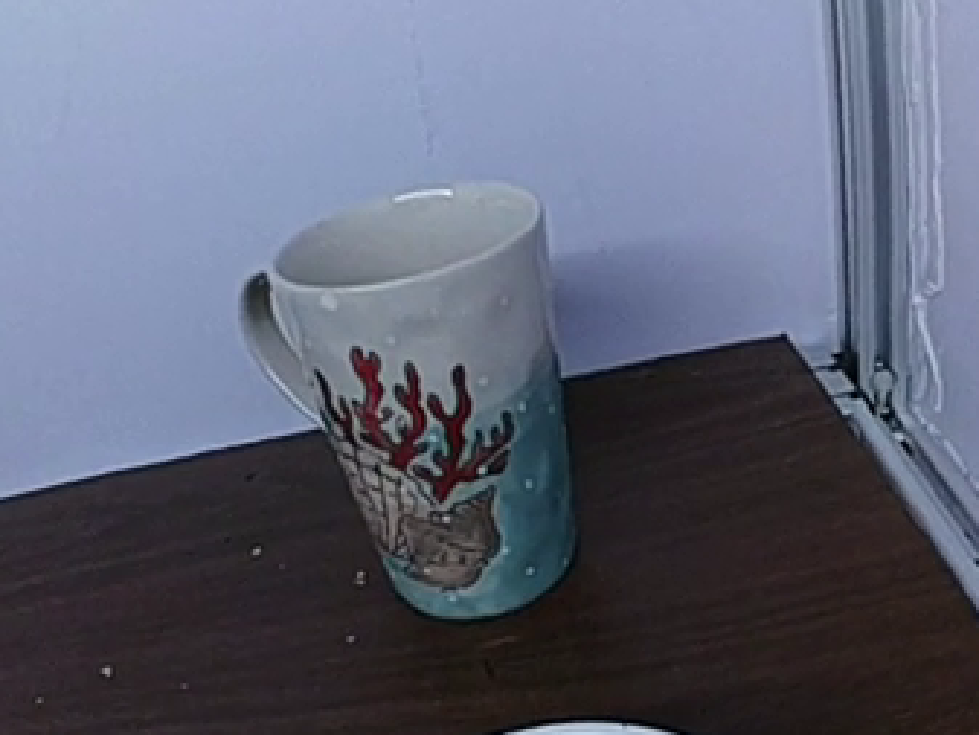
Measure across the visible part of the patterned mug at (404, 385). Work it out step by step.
Real size ≈ 15.2 cm
Endpoints: (386, 200), (427, 610)
Size in pixels = √((427 − 386)² + (610 − 200)²) = 412 px
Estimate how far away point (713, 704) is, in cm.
30.8
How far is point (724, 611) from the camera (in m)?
0.344
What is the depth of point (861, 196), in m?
0.465
